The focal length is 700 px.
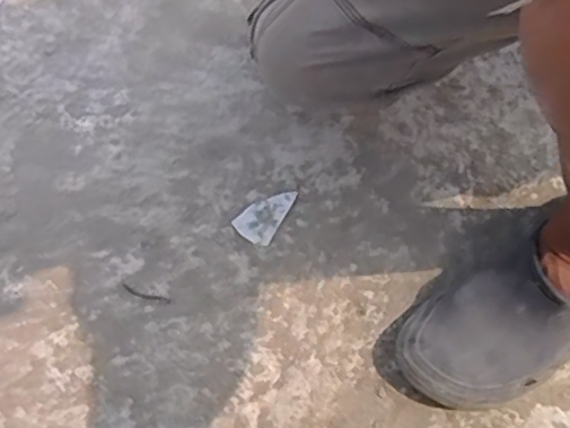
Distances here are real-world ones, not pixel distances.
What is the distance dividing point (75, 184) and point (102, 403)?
0.218 meters

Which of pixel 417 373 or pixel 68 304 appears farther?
pixel 68 304

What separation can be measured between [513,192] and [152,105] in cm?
37.9

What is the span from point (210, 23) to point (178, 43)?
1.62 inches

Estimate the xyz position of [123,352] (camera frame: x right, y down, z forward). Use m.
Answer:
(-0.147, 0.127, 0.648)

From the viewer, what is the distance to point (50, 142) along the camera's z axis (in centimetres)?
73.0

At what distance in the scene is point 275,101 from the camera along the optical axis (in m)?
0.719

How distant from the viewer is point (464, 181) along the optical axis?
2.241 ft

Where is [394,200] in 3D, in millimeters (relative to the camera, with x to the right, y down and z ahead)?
(108, -13, 683)

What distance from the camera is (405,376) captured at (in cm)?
60.4

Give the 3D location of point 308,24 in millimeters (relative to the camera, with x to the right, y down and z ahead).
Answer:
(19, -155, 569)

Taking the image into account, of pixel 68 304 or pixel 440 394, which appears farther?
pixel 68 304

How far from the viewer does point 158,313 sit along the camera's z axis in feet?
2.163

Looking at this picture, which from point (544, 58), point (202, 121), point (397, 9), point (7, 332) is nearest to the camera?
point (544, 58)

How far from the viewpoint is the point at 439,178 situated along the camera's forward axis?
0.687 m

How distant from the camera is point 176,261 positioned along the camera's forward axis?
675mm

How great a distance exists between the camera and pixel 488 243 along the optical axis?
2.171 feet

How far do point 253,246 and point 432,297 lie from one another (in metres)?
0.179

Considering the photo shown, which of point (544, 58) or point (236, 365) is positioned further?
point (236, 365)

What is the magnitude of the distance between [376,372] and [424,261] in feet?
0.379

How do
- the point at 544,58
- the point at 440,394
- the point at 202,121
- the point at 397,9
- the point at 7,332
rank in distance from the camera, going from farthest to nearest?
the point at 202,121, the point at 7,332, the point at 440,394, the point at 397,9, the point at 544,58

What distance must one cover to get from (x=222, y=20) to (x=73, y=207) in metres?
0.255

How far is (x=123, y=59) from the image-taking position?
0.757 metres
